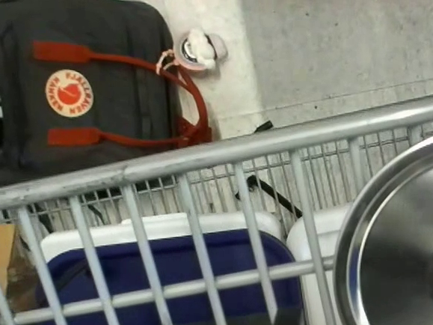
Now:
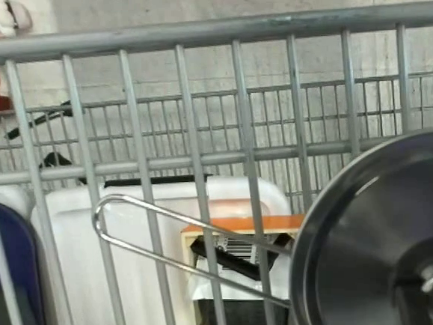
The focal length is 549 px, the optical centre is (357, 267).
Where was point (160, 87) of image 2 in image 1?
[352, 100]
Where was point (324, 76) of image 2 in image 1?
out of view
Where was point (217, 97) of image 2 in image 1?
[410, 102]
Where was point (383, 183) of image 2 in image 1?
moved
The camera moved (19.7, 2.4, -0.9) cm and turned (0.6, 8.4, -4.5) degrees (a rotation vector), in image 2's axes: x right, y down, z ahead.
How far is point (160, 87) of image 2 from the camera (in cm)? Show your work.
In image 1: (352, 100)
Lens distortion: small
With the camera's turn undone = (352, 100) rotated by (-0.6, -8.4, 4.5) degrees = (284, 102)
Parallax in x = 284 - 160 = 124 px
Pixels from centre = 284 - 357 = -73 px
Depth = (focal length * move right - pixels from centre * move ahead) / parallax = (549 * 19.7 - (-73) * (-0.9)) / 124 = (10815.3 - 65.7) / 124 = 10749.6 / 124 = 86.7 cm
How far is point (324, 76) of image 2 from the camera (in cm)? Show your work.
In image 1: out of view, so can't triangulate
Depth by eye: about 87.0 cm
